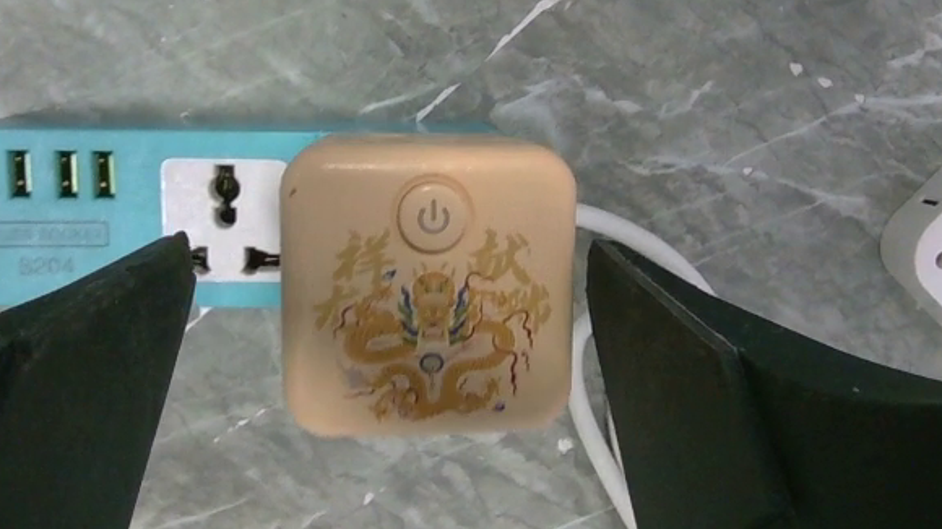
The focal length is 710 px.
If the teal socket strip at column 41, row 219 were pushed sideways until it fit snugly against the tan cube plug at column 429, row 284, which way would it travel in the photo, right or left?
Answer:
right
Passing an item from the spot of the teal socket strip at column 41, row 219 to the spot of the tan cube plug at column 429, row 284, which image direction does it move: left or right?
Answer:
right
